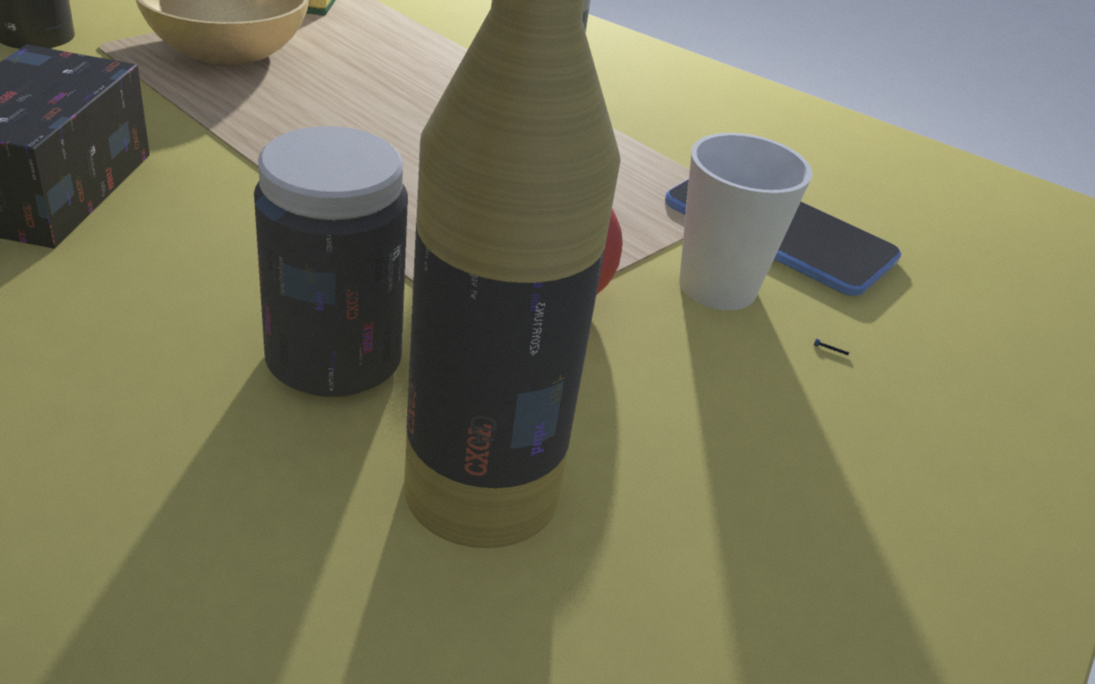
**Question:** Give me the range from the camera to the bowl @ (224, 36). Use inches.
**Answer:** Roughly 31 inches.

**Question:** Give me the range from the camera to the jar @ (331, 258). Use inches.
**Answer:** Roughly 19 inches.

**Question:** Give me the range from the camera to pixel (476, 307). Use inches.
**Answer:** Roughly 15 inches.

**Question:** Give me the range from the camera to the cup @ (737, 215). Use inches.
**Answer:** Roughly 23 inches.

